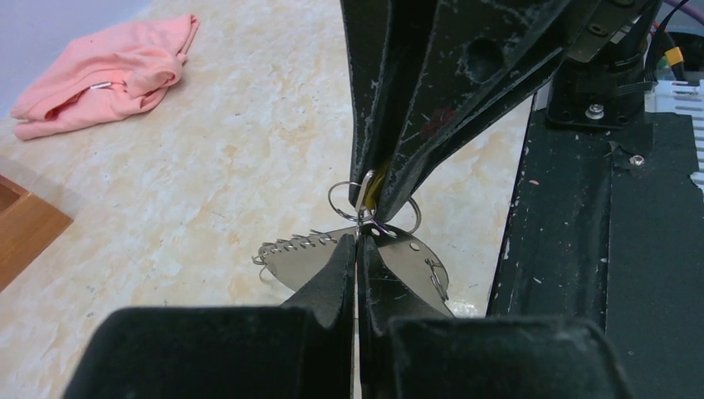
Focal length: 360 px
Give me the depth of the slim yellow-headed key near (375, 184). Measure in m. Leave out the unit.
0.117
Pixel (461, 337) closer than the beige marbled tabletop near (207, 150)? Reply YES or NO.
YES
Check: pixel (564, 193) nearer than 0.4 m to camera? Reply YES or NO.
YES
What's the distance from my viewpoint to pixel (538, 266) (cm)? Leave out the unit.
23.8
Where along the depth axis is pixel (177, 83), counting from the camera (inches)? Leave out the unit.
18.9
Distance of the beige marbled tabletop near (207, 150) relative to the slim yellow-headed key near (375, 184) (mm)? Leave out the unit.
318
